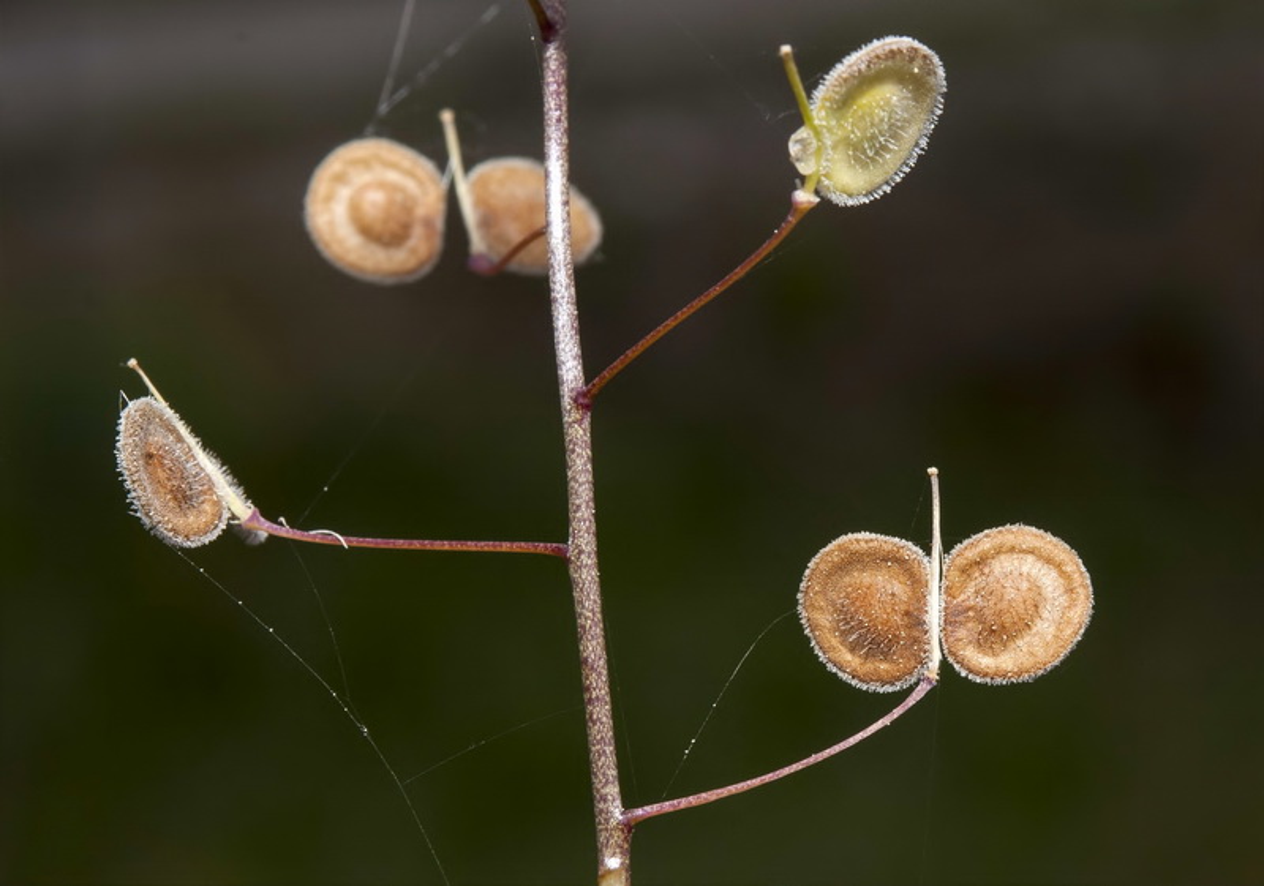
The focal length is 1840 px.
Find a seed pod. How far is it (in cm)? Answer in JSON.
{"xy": [951, 610], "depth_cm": 6.5}
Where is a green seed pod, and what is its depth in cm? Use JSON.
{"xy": [871, 119], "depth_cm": 6.0}
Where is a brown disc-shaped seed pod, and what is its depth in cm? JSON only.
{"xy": [174, 476], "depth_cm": 6.4}
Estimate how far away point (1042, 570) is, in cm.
6.4
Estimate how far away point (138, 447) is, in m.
0.063
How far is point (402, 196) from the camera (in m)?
0.082
